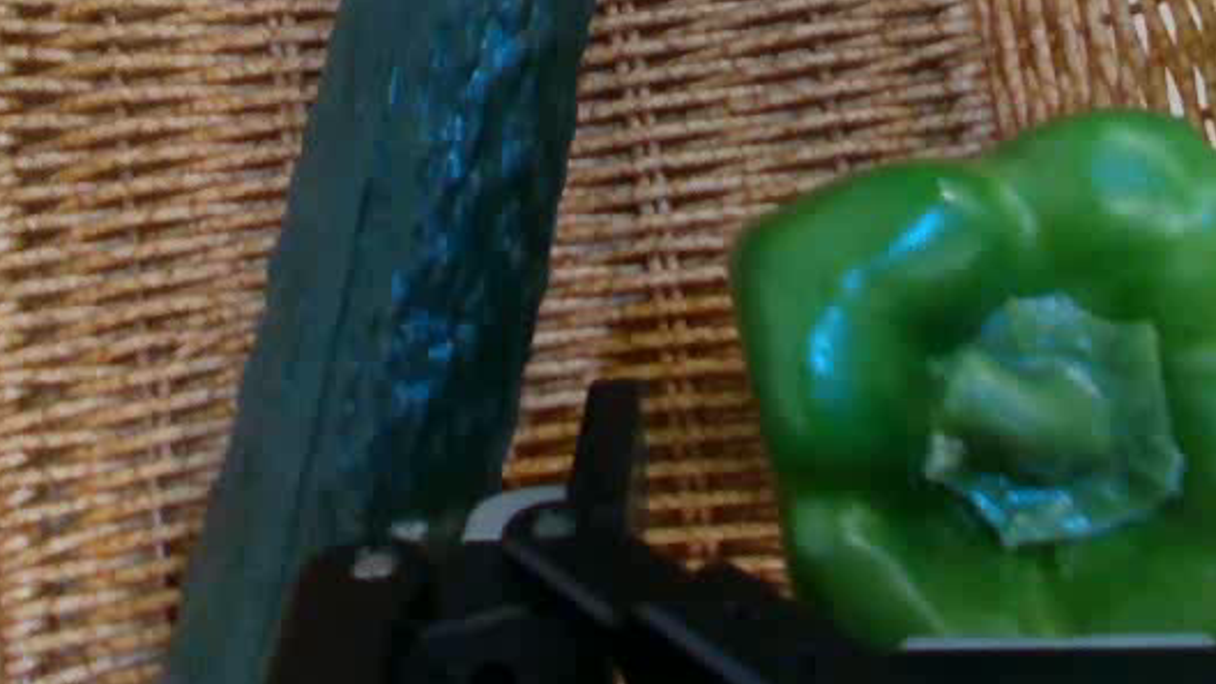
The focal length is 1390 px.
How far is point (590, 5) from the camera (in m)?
0.205
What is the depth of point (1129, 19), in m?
0.230
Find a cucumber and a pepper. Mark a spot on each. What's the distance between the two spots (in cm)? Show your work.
Cucumber: at (376, 413), depth ≈ 18.6 cm
Pepper: at (1058, 413), depth ≈ 15.5 cm
Offset across the image ≈ 8.3 cm
Depth offset = 18.6 - 15.5 = 3.1 cm
Distance = √(offset across the image² + depth offset²) = √(8.3² + 3.1²) = 8.9 cm
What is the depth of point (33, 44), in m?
0.246
